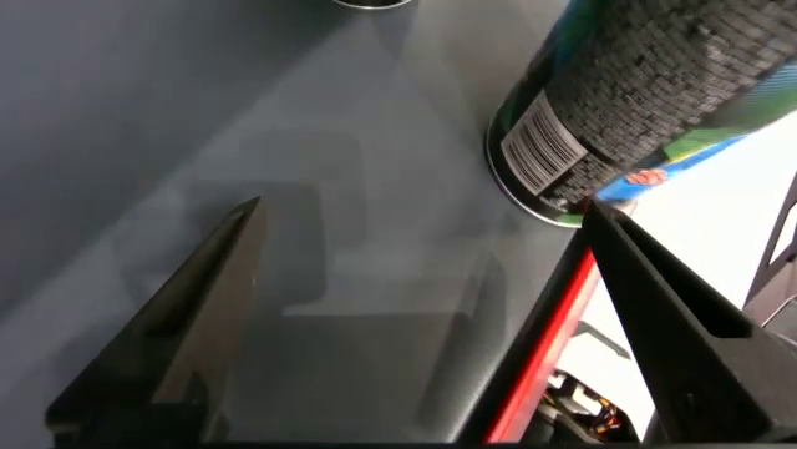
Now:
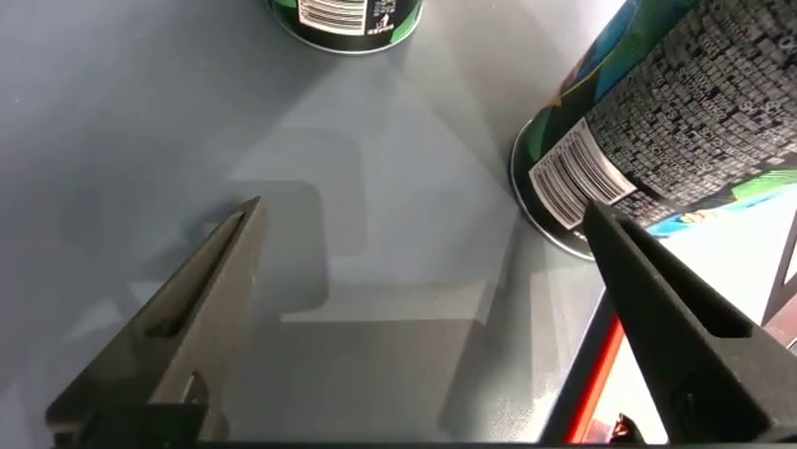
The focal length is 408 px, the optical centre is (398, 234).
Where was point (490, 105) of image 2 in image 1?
[471, 84]
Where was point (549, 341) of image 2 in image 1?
[511, 286]
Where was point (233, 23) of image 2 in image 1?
out of view
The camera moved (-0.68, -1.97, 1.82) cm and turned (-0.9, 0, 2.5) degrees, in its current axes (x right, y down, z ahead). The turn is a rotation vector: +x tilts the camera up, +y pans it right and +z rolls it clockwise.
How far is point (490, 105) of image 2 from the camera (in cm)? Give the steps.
Match in image 1: (471, 84)
Lens distortion: small
Corrected for the turn = (471, 84) rotated by (0.9, 0, -2.5) degrees = (465, 74)
Disparity in y = 74 − 105 = -31 px
Pixels from centre = 74 − 234 = -160 px
Depth = (focal length × move down − pixels from centre × move ahead) / disparity = (408 × (-1.97) − (-160) × 1.82) / (-31) = (-803.76 − (-291.2)) / (-31) = -512.56 / (-31) = 16.5 cm
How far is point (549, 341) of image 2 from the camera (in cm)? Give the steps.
Match in image 1: (511, 286)
Lens distortion: small
Corrected for the turn = (511, 286) rotated by (0.9, 0, -2.5) degrees = (513, 275)
Disparity in y = 275 − 341 = -66 px
Pixels from centre = 275 − 234 = 41 px
Depth = (focal length × move down − pixels from centre × move ahead) / disparity = (408 × (-1.97) − 41 × 1.82) / (-66) = (-803.76 − 74.62) / (-66) = -878.38 / (-66) = 13.3 cm
